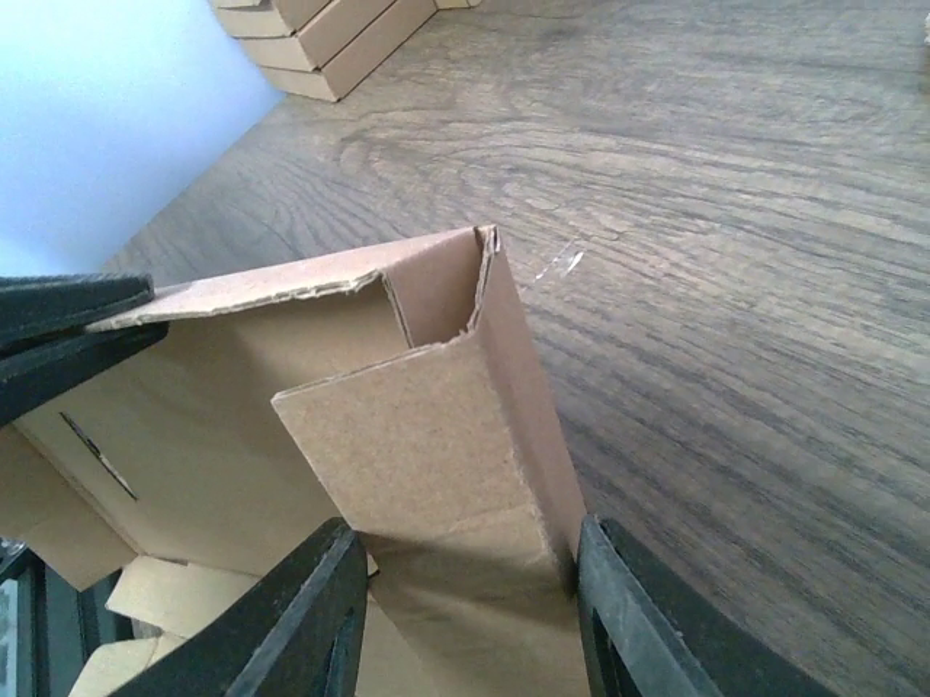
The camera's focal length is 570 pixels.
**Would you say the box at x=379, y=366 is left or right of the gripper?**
Left.

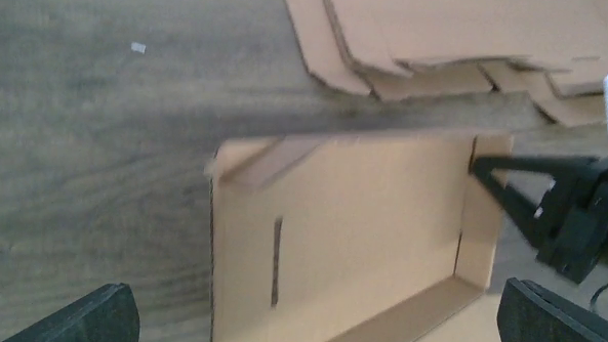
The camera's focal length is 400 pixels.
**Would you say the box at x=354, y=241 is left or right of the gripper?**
Right.

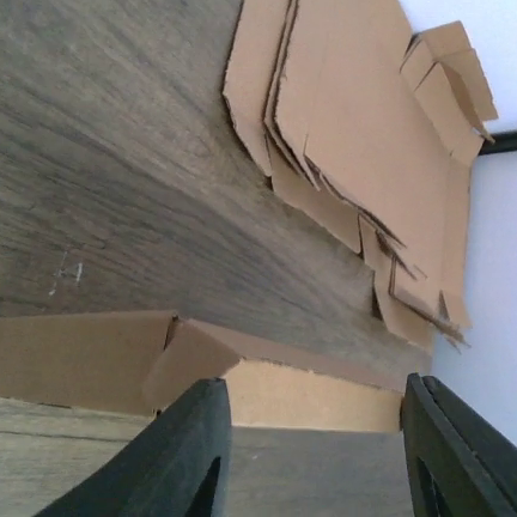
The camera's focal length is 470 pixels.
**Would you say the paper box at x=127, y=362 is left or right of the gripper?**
Left.

